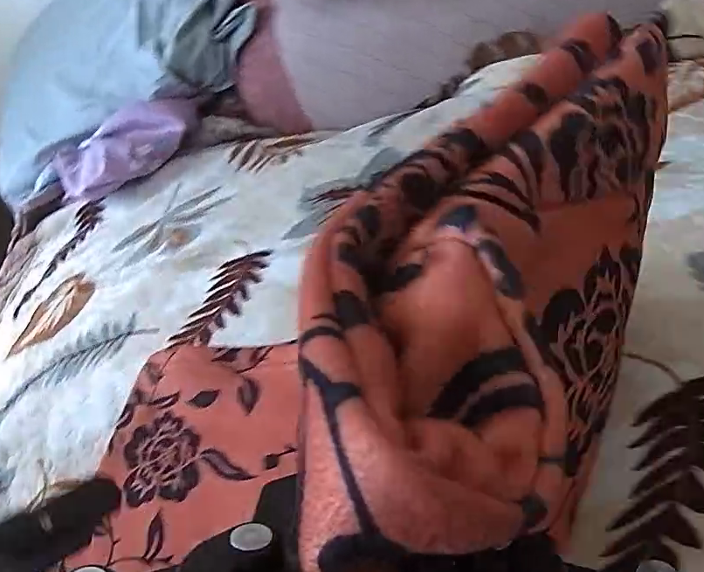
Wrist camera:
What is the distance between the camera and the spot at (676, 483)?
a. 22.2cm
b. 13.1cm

a

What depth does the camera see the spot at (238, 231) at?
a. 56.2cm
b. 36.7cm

a

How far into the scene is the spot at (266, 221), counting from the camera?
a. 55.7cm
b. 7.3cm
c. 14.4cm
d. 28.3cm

a

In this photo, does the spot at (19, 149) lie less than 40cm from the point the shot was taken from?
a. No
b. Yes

a

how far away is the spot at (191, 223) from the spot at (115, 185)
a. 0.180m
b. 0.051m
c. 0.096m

a

